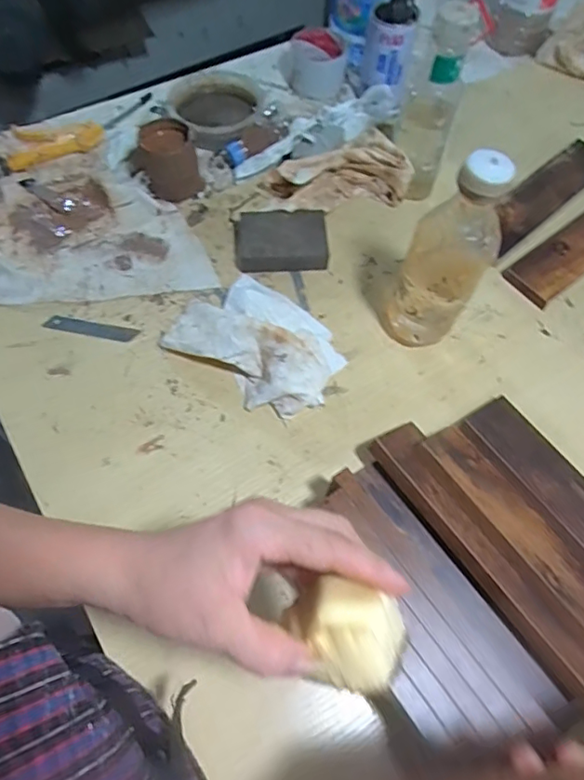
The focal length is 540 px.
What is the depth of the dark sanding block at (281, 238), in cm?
60.7
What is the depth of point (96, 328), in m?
0.56
